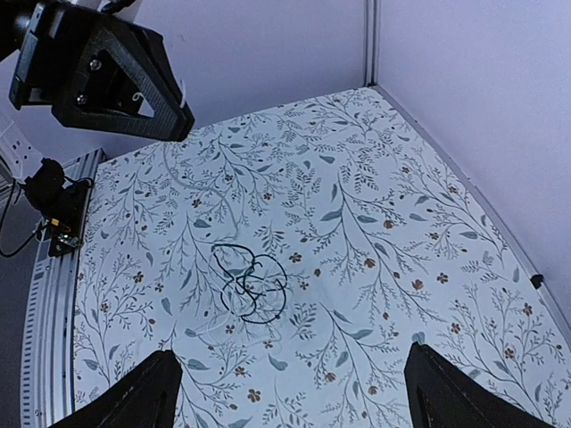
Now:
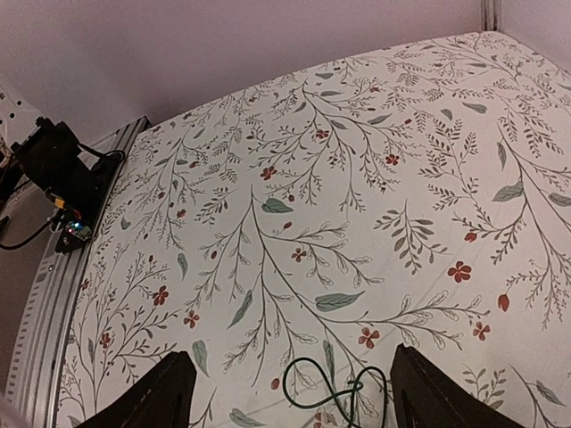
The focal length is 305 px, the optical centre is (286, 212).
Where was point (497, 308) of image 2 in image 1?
[313, 275]
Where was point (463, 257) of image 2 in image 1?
[298, 250]
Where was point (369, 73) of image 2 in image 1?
[264, 129]
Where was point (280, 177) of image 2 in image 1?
[203, 206]
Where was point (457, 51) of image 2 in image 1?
[330, 109]
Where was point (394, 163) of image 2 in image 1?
[268, 198]
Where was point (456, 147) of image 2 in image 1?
[306, 188]
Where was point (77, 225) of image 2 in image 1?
[66, 236]
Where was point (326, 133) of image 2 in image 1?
[231, 177]
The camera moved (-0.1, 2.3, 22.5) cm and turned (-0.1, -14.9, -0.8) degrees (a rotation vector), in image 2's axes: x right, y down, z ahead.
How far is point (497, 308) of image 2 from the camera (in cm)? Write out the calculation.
In image 1: (313, 275)
Lens distortion: too large to triangulate
Depth by eye: about 16.1 cm
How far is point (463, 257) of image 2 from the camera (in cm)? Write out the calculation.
In image 1: (298, 250)
Lens distortion: too large to triangulate
Depth by eye: about 19.3 cm
